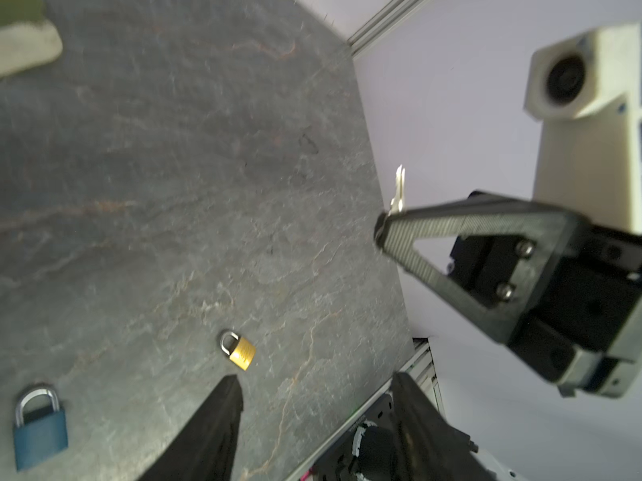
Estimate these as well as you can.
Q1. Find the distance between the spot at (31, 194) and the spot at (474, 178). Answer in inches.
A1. 25.5 in.

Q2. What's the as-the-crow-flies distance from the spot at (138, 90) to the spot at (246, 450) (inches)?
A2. 14.5 in.

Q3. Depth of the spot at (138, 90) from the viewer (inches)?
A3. 10.6 in.

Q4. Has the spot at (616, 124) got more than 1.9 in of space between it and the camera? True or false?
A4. True.

